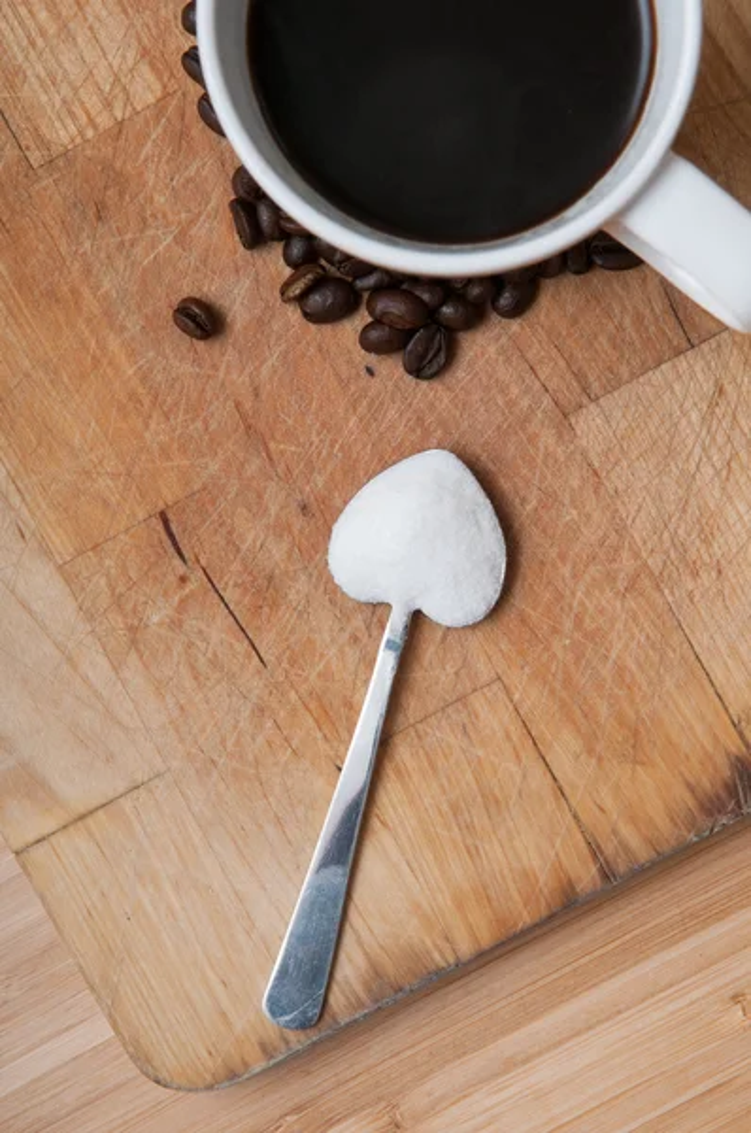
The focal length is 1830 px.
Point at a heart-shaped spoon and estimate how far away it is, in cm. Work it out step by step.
Pixel: (400, 569)
Endpoints: (287, 1028), (446, 456)
Apparent size = sqrt((446 - 287)^2 + (1028 - 456)^2) = 594 px
Actual size: about 12.6 cm
Depth = focal length * actual size / apparent size = 1830 * 12.6 / 594 = 38.8 cm
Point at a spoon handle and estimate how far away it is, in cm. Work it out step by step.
Pixel: (333, 860)
Endpoints: (287, 1026), (400, 614)
Apparent size = sqrt((400 - 287)^2 + (1026 - 614)^2) = 427 px
Actual size: about 9.1 cm
Depth = focal length * actual size / apparent size = 1830 * 9.1 / 427 = 39.0 cm
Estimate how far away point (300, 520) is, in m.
0.395
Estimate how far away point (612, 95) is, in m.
0.348
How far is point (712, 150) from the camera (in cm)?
38.9
